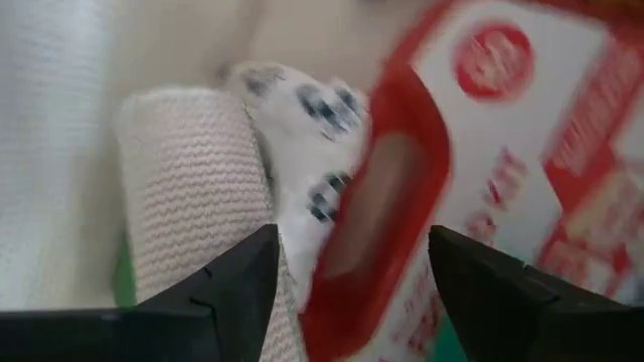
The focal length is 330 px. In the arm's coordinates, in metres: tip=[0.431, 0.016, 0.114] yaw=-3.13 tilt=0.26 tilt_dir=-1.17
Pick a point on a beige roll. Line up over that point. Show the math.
Beige roll: at (181, 191)
Where the gripper would land: (360, 207)
Offset right in the picture: about -0.057 m
Offset up in the picture: about 0.016 m
Picture right, in the arm's axes = (cos(yaw), sin(yaw)) = (cos(-3.13), sin(-3.13)) = (-1.000, -0.012)
Picture up, in the arm's axes = (-sin(yaw), cos(yaw)) = (0.012, -1.000)
Move = offset right * picture right + offset up * picture up = -0.057 * (-1.000, -0.012) + 0.016 * (0.012, -1.000) = (0.057, -0.015) m
New position = tip + move = (0.431, 0.016) + (0.057, -0.015) = (0.488, 0.001) m
Distance to move = sqrt(0.057^2 + (-0.015)^2) = 0.059 m
Lined up before moving (within 0.02 m)? 0.059 >= 0.02, so no
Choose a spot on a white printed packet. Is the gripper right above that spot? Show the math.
White printed packet: at (301, 151)
Where the gripper would land: (360, 207)
Offset right in the picture: about -0.024 m
Offset up in the picture: about 0.028 m
Picture right, in the arm's axes = (cos(yaw), sin(yaw)) = (cos(-3.13), sin(-3.13)) = (-1.000, -0.012)
Picture up, in the arm's axes = (-sin(yaw), cos(yaw)) = (0.012, -1.000)
Move = offset right * picture right + offset up * picture up = -0.024 * (-1.000, -0.012) + 0.028 * (0.012, -1.000) = (0.024, -0.028) m
New position = tip + move = (0.431, 0.016) + (0.024, -0.028) = (0.455, -0.012) m
Distance to move = sqrt(0.024^2 + (-0.028)^2) = 0.037 m
Lined up (within 0.02 m)? 0.037 >= 0.02, so no
